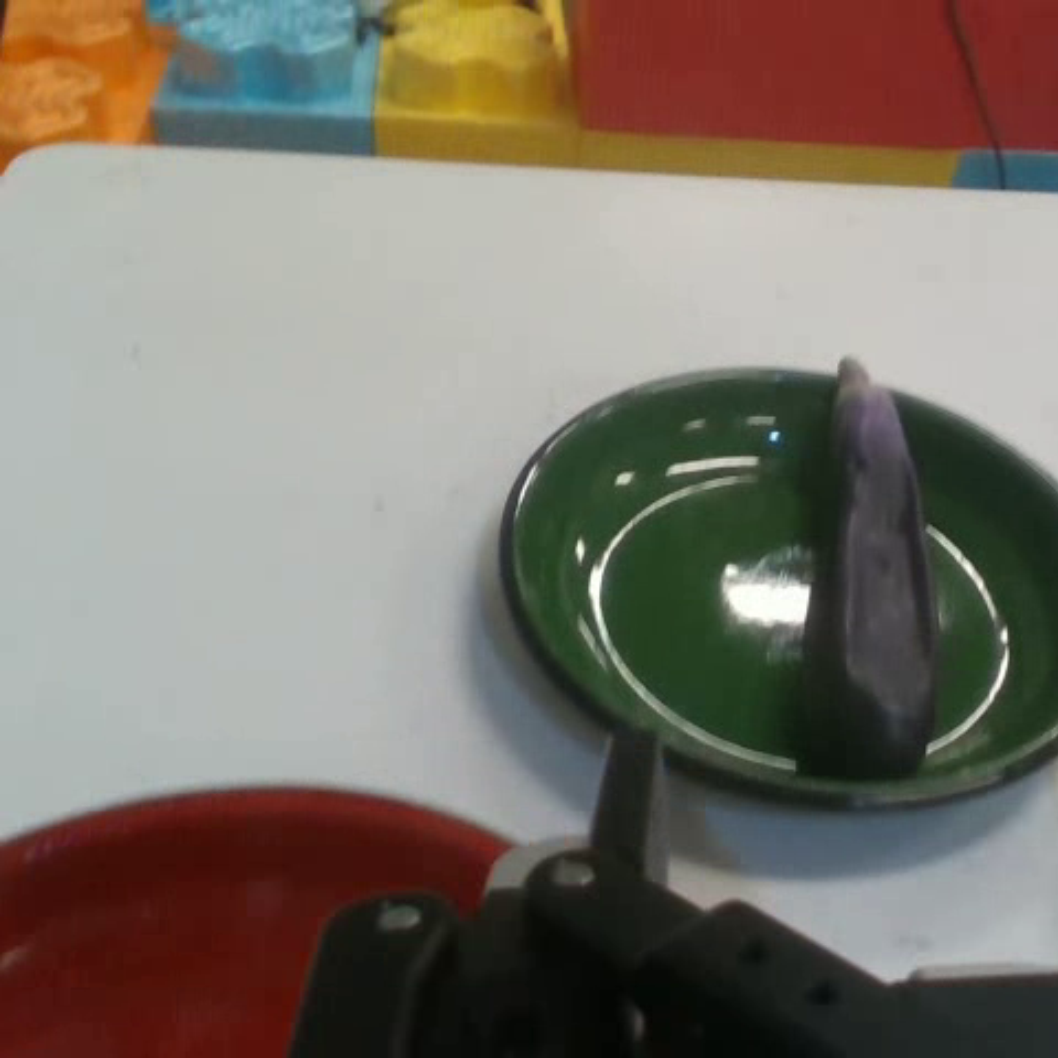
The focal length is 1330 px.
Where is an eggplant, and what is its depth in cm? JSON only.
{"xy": [873, 574], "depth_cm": 46.4}
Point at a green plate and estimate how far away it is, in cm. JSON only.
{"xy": [618, 530], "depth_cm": 51.1}
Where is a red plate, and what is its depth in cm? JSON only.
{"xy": [201, 904], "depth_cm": 36.1}
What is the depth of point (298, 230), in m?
0.66
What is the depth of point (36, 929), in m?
0.35
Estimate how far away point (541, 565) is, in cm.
47.2
